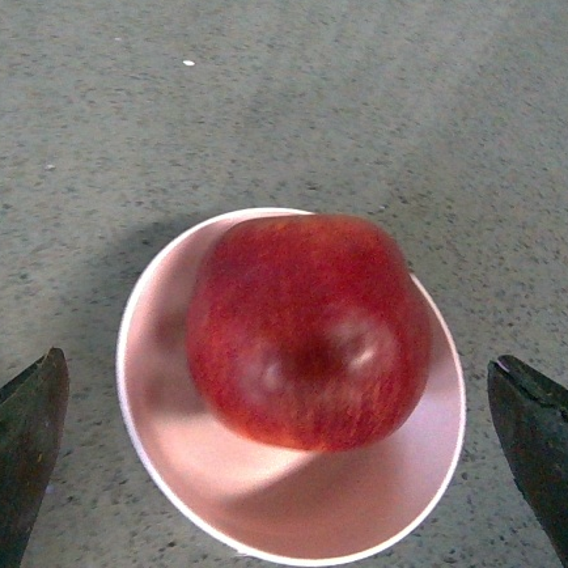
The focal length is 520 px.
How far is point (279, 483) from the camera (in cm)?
18.6
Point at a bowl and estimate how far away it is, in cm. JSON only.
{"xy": [292, 508], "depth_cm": 17.6}
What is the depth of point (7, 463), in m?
0.079
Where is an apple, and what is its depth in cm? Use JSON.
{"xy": [309, 335], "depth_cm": 14.0}
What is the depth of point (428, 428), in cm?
17.4
